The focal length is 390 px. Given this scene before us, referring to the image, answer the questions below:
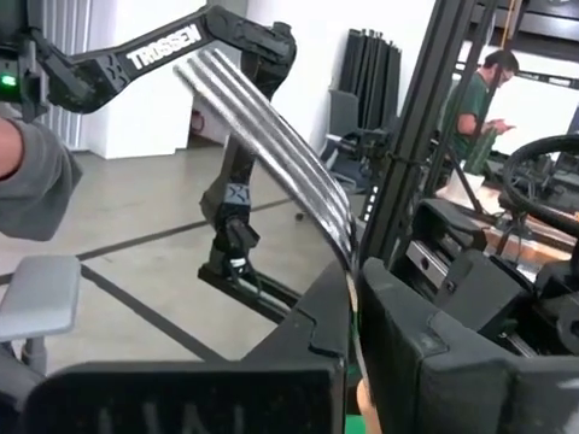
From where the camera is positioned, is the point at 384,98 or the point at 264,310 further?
the point at 384,98

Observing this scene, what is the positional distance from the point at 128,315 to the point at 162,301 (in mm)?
186

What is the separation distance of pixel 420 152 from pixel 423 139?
0.63 inches

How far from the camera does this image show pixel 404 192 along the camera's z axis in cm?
47.1

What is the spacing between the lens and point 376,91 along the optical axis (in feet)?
11.93

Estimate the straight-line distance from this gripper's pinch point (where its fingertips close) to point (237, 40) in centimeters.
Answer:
50.3

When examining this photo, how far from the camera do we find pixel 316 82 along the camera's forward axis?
3.82 meters

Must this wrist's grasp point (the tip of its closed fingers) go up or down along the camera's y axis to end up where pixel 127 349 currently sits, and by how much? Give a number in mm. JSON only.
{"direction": "down", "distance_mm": 523}

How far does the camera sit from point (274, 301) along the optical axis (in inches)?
24.99

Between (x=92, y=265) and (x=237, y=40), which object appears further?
(x=92, y=265)

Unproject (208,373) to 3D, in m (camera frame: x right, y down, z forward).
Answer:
(-0.007, 0.014, 0.036)

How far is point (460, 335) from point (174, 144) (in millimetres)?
4610

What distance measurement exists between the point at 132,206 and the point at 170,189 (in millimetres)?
536

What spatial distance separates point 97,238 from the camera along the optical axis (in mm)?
2520

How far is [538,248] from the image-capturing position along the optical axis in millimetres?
1283

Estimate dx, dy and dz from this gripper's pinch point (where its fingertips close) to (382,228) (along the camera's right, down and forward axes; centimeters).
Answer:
(9.9, -0.3, 38.7)

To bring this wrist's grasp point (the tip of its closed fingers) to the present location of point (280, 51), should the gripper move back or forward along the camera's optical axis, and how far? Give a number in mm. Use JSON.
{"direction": "forward", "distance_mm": 450}

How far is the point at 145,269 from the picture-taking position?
227.3 cm

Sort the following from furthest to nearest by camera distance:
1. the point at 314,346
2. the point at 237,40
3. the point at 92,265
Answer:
the point at 92,265
the point at 237,40
the point at 314,346

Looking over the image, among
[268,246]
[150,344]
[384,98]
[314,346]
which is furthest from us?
[384,98]

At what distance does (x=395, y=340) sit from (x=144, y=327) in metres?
1.93

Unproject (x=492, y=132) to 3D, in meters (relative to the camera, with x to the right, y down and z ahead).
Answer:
(0.852, -0.356, 1.573)

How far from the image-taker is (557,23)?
363.8cm

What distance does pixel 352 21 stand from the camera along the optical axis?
370.0 centimetres

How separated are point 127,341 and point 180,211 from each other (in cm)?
156.7

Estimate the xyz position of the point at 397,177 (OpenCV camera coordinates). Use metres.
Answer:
(0.133, -0.048, 0.473)

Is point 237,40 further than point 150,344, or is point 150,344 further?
point 150,344
